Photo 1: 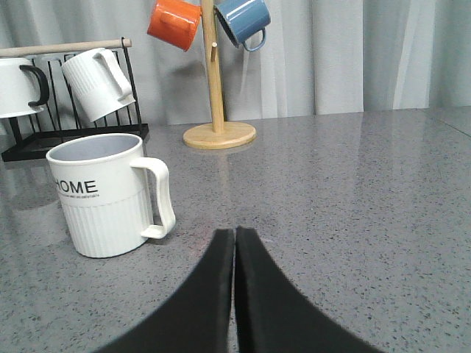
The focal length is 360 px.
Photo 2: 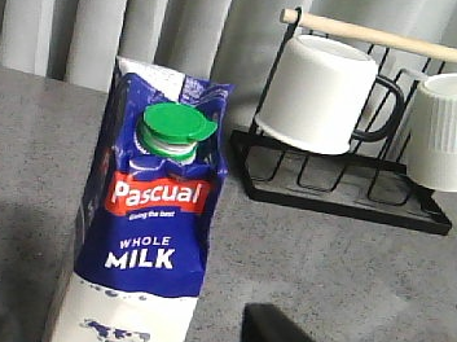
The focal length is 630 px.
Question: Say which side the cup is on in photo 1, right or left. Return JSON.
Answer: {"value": "left"}

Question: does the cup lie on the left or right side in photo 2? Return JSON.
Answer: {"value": "right"}

